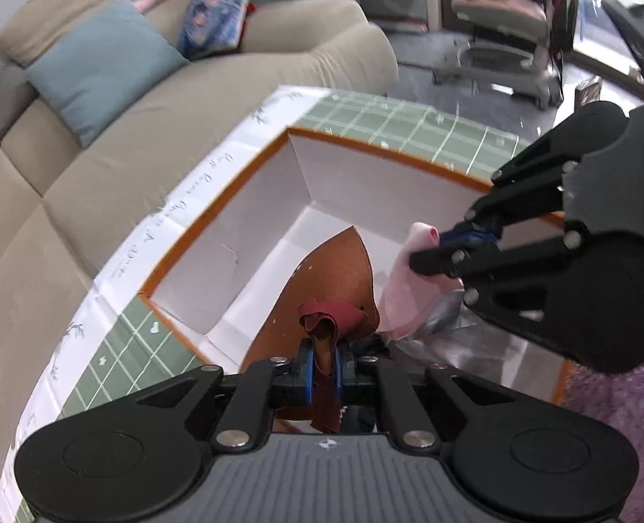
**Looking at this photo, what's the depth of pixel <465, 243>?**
About 13.4cm from the camera.

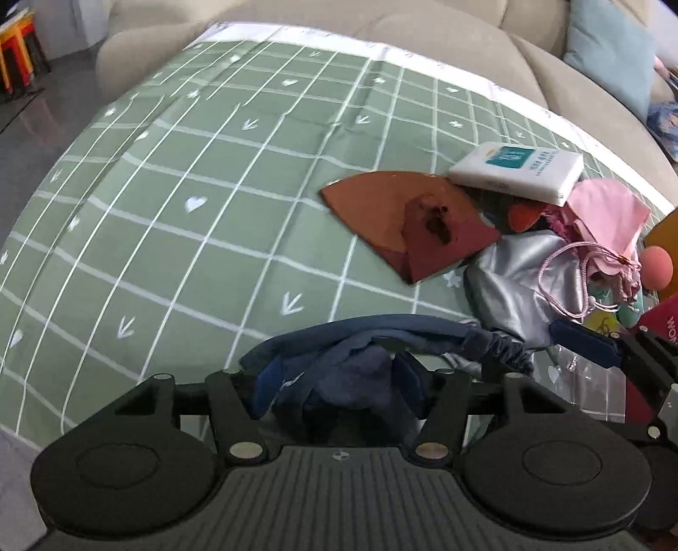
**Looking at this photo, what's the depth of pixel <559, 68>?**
About 55.0cm from the camera.

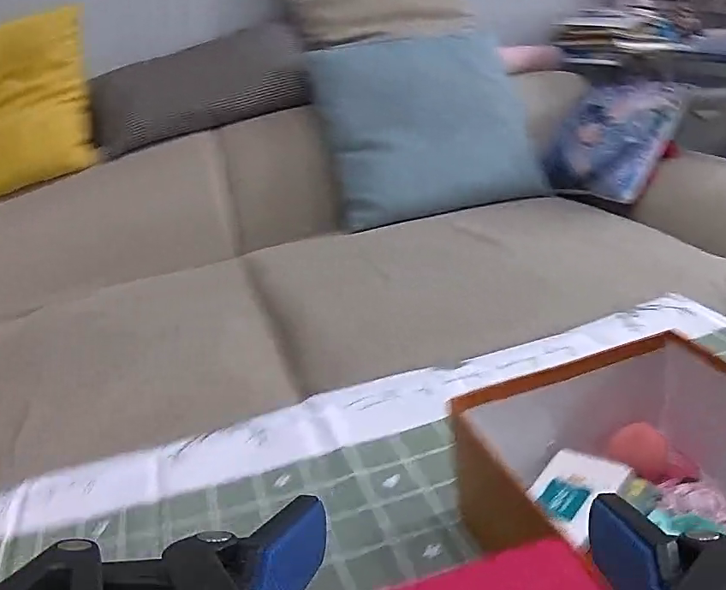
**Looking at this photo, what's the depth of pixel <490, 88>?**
About 129.9cm from the camera.

